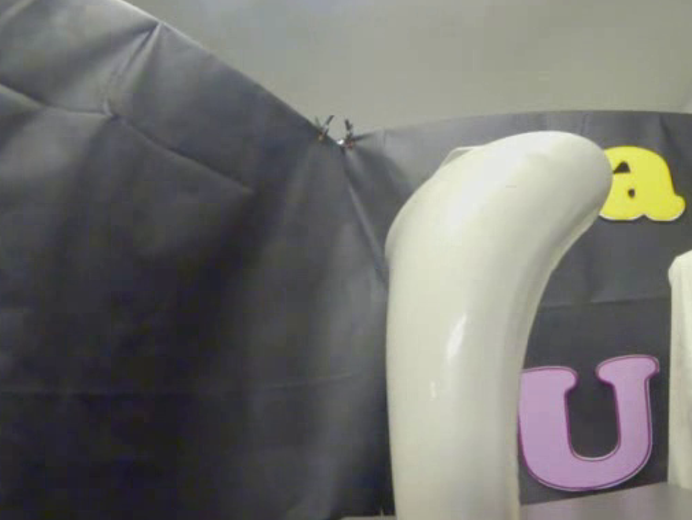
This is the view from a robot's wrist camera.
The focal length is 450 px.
Which object, the point at (121,504) or the point at (624,72), has more distance to the camera?
point at (624,72)
How far does the point at (599,474) lie from the point of view of this shot? Answer in centimeters.
65.8
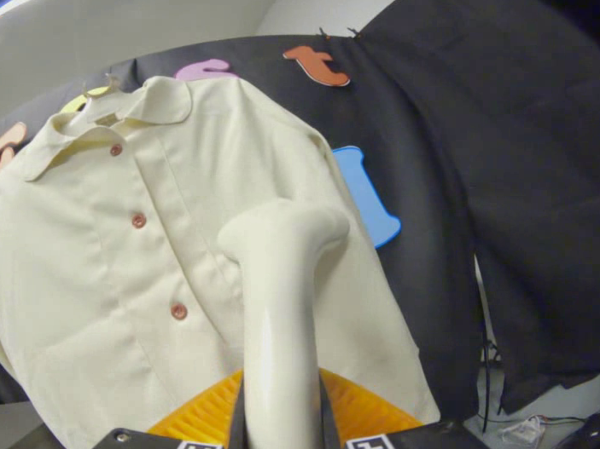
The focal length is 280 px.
Which object, the point at (227,146) or the single cream shirt at pixel (107,277), has more distance to the camera?
point at (227,146)
How far does the dark booth wall at pixel (500,192) lie from the point of view of this shot? Answer in centimeters.
67.5
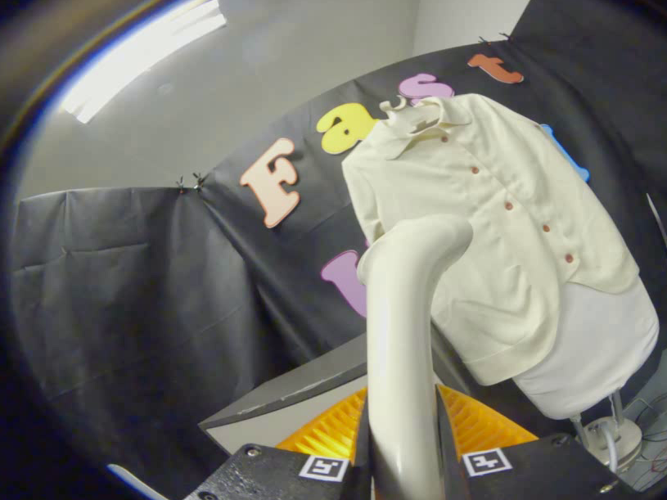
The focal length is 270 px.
Which object, the garment steamer at pixel (404,339) or the point at (267,128), has more distance to the camera?
point at (267,128)
How far does the point at (207,172) lie from the point of view of this shot? Answer in centimeters.
113.2
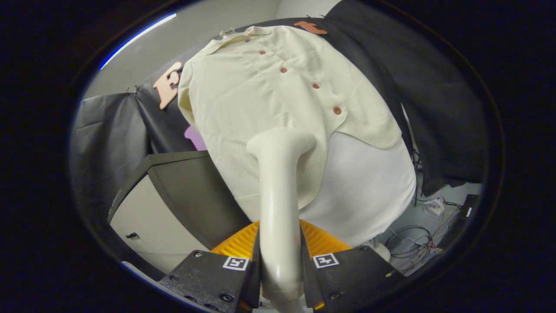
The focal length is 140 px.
Which object, the shirt at pixel (261,99) or the garment steamer at pixel (278,191), has more distance to the camera?
shirt
How far does the point at (367,94) lie from the point of view of this shot? Answer in centimeters.
23.5
